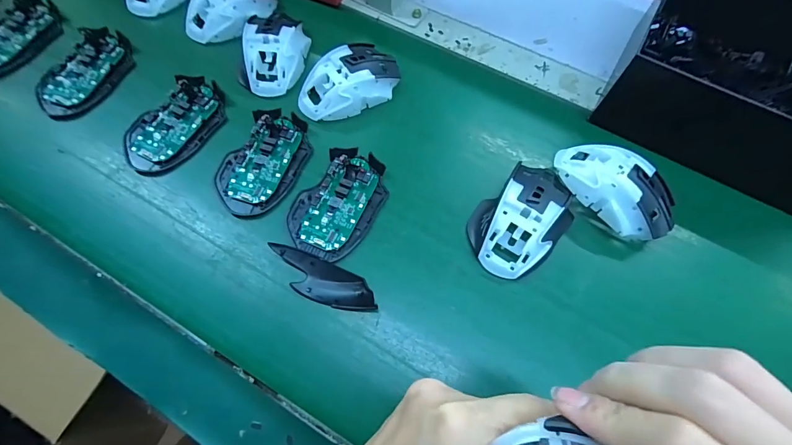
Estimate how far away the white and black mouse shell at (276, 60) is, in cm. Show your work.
Endpoints: (276, 13), (276, 97)
Real size ≈ 9.1 cm
Apparent size = 97 - 13 = 84 px
Focal length ≈ 370 px
Distance from the camera = focal length · real size / apparent size = 370 · 9.1 / 84 = 40.1 cm
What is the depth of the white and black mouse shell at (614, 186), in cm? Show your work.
Endpoints: (568, 148), (667, 234)
Real size ≈ 12.2 cm
Apparent size = √((667 - 568)² + (234 - 148)²) = 131 px
Distance from the camera = focal length · real size / apparent size = 370 · 12.2 / 131 = 34.5 cm
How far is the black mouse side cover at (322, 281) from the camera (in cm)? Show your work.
Endpoints: (269, 247), (372, 291)
Real size ≈ 9.4 cm
Apparent size = √((372 - 269)² + (291 - 247)²) = 112 px
Distance from the camera = focal length · real size / apparent size = 370 · 9.4 / 112 = 31.1 cm
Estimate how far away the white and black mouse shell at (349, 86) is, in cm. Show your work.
Endpoints: (297, 104), (395, 60)
Real size ≈ 11.4 cm
Apparent size = √((395 - 297)² + (104 - 60)²) = 107 px
Distance from the camera = focal length · real size / apparent size = 370 · 11.4 / 107 = 39.4 cm
